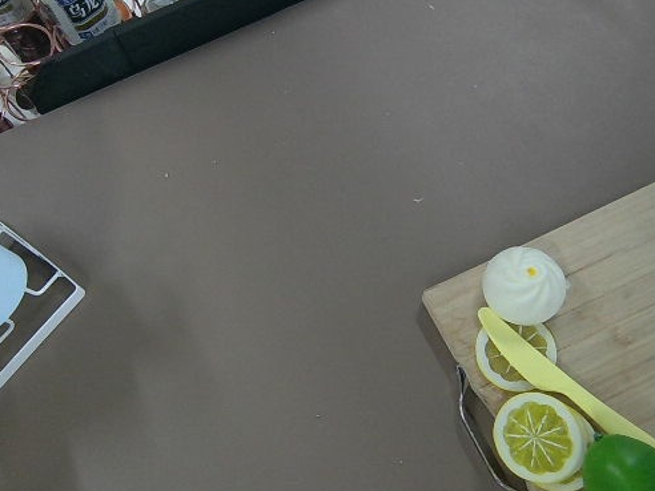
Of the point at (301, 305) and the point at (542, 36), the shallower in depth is the point at (301, 305).
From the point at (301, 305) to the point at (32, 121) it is 34.2cm.
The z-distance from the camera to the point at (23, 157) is 59.9cm.
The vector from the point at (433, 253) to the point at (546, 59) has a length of 22.6cm.
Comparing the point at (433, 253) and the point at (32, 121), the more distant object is the point at (32, 121).
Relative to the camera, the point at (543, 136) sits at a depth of 55.0cm.
